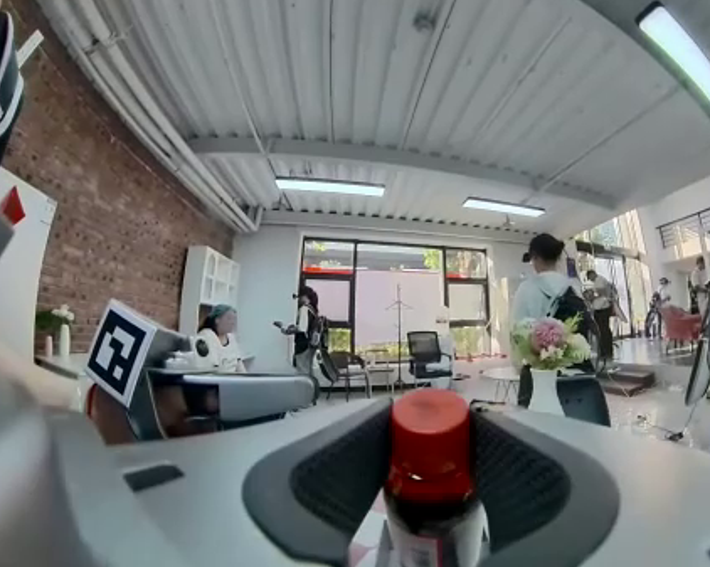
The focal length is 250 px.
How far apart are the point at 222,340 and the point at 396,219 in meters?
3.34

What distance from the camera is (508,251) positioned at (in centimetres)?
429.1

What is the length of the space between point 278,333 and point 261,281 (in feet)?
2.95

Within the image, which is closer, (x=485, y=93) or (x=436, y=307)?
(x=485, y=93)

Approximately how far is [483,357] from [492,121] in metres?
3.74

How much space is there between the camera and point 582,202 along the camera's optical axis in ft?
8.23

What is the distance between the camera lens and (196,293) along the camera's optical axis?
300.0cm

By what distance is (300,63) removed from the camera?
1.62m

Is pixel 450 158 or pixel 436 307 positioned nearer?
pixel 450 158

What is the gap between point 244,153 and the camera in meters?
2.56

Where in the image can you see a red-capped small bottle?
(429, 503)

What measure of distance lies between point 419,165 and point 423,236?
2.09 metres

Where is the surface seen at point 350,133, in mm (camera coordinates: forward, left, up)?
(2408, 107, 1520)

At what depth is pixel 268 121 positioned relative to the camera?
231.8 cm

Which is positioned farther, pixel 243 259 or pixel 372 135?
pixel 243 259

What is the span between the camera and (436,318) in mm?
4130

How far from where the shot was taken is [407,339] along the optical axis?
12.046 ft

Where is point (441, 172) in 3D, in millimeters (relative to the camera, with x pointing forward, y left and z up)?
(2523, -906, 1236)
